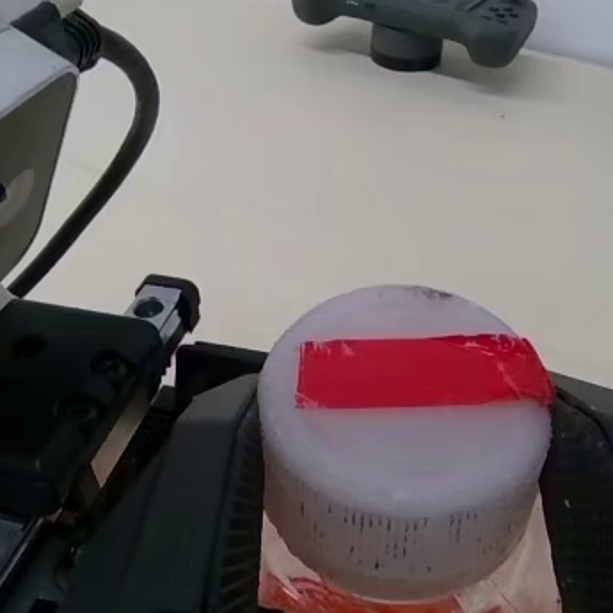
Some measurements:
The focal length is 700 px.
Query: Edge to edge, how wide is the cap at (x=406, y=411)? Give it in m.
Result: 0.035 metres
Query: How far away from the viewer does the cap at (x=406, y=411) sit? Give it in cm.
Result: 8.8 centimetres
